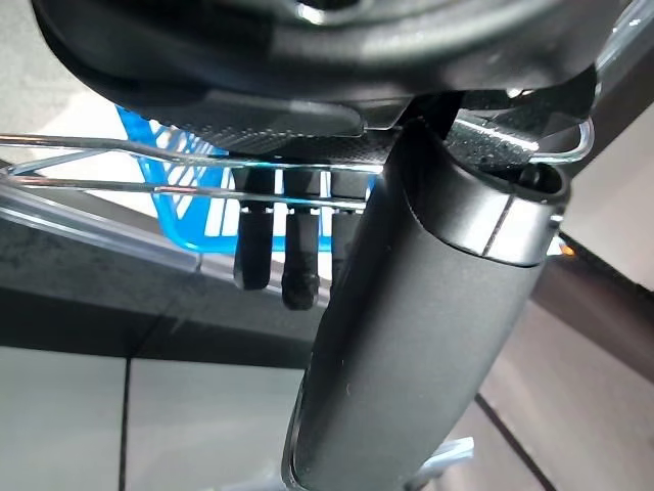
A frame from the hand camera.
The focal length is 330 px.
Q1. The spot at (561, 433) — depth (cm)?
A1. 102.2 centimetres

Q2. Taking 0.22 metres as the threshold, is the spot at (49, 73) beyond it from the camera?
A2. Yes

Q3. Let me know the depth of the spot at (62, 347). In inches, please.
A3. 26.5 inches

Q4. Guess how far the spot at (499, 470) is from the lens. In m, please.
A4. 1.134 metres

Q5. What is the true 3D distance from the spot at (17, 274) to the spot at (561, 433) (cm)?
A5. 142.8 centimetres

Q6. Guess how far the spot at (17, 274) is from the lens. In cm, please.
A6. 55.7 centimetres

